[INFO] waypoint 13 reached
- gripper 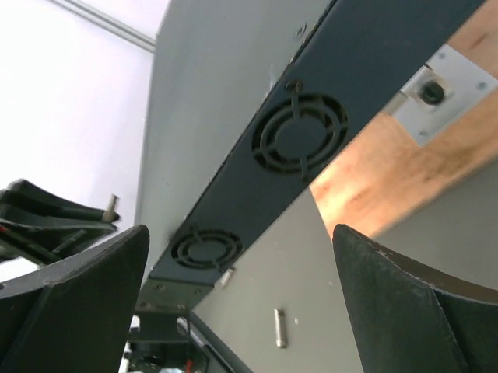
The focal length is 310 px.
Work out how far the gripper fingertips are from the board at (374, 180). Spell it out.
thirty-two centimetres
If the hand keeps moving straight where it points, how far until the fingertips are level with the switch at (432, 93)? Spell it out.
twenty-two centimetres
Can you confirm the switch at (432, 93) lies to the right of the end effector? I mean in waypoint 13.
yep
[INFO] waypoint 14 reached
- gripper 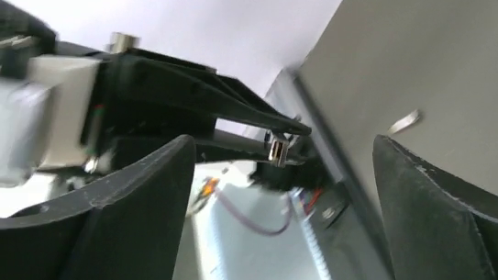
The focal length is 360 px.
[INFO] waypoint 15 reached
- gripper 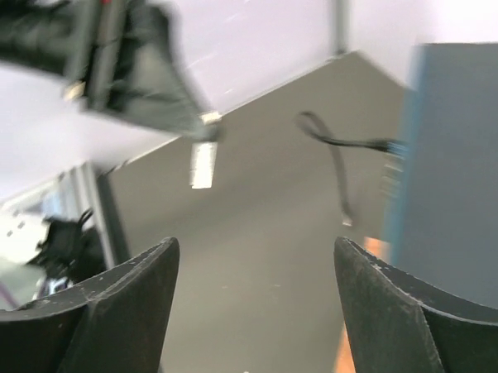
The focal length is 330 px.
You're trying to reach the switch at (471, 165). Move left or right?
right
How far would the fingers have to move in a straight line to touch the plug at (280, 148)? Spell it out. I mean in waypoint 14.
nine centimetres
